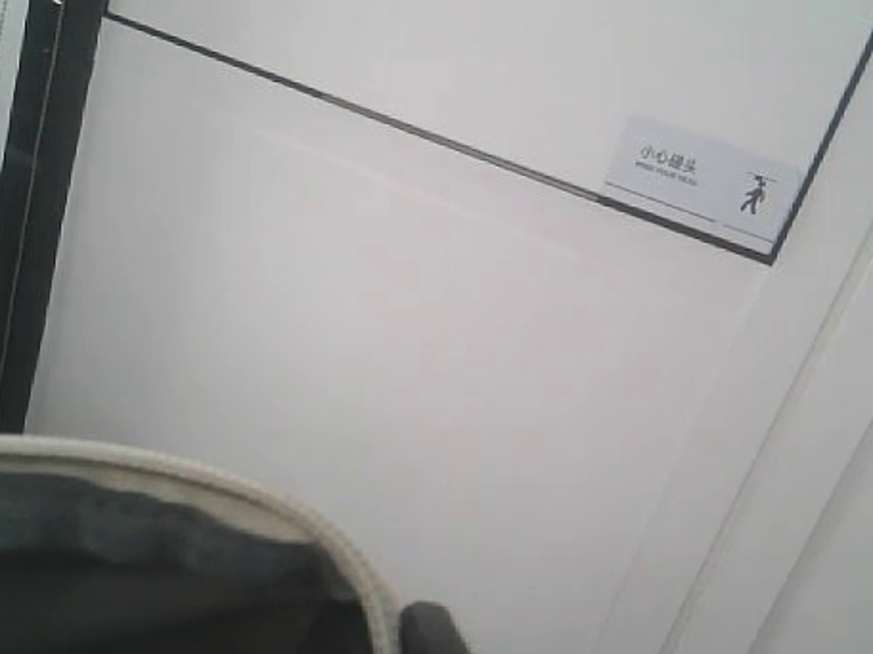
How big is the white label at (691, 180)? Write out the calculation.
Actual size ≈ 13.4 cm
Opposite edges: (617, 153), (786, 214)
Size in the image = √((786 − 617)² + (214 − 153)²) = 180 px
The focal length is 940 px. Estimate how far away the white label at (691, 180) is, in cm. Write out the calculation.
Distance from the camera = focal length × actual size ÷ size in the image = 940 × 13.4 ÷ 180 = 70.0 cm
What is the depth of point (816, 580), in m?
0.772
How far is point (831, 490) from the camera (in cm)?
74.9
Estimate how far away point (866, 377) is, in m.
0.719
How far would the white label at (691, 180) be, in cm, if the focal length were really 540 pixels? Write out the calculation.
Distance from the camera = focal length × actual size ÷ size in the image = 540 × 13.4 ÷ 180 = 40.2 cm
